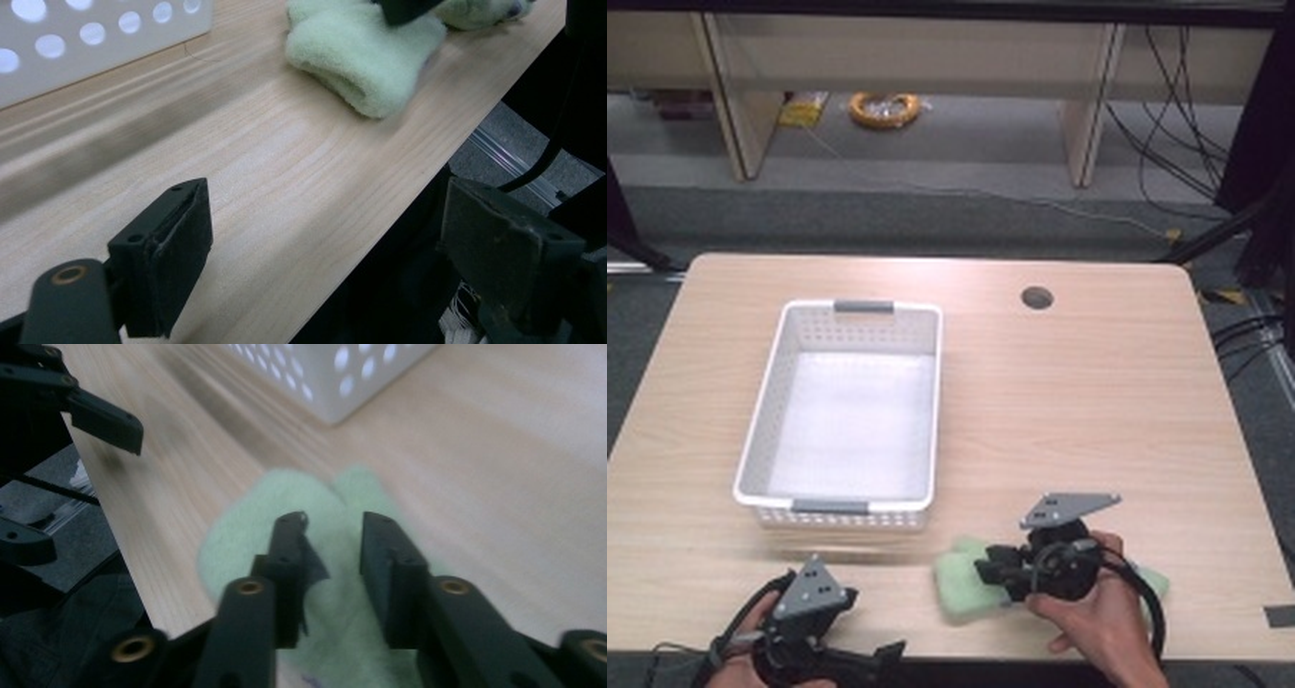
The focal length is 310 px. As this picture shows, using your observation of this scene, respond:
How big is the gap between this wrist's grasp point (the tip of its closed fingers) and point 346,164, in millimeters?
40

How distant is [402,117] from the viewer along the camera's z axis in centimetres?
17.6

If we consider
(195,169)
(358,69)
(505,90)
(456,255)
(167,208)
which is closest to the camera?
(167,208)

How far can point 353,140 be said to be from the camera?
15.8 cm

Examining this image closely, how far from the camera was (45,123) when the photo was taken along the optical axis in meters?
0.122

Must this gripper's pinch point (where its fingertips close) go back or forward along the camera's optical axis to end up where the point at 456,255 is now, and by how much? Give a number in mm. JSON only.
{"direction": "back", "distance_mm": 19}

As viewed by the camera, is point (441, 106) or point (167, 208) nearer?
point (167, 208)

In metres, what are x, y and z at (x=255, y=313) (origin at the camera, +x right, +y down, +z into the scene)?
(-0.017, 0.049, 0.108)

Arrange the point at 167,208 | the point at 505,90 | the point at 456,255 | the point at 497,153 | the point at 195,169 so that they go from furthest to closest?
the point at 497,153 > the point at 505,90 > the point at 195,169 > the point at 456,255 > the point at 167,208

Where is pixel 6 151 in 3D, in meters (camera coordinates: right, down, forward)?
(-0.109, -0.008, 0.113)

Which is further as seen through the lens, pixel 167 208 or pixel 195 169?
pixel 195 169

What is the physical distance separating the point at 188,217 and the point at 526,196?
1373 mm

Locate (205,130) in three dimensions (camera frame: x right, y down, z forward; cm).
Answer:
(-4.4, -1.9, 13.9)

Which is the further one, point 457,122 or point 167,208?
point 457,122

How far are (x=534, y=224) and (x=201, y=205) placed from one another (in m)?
0.081

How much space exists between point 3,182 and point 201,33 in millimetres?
107

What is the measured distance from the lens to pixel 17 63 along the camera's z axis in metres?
0.107

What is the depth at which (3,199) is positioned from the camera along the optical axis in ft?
0.346

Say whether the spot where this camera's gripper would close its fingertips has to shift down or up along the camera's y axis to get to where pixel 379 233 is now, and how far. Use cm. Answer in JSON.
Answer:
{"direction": "down", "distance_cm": 1.9}

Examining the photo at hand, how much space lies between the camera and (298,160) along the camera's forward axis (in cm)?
14.4

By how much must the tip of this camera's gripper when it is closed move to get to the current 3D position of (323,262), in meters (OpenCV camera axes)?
(-0.002, 0.028, 0.010)

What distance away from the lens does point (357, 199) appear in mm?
142

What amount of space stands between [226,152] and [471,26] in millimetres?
219

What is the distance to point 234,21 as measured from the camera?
7.05 inches

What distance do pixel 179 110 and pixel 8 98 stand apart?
0.194ft

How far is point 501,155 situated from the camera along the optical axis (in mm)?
1213

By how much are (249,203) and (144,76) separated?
80 millimetres
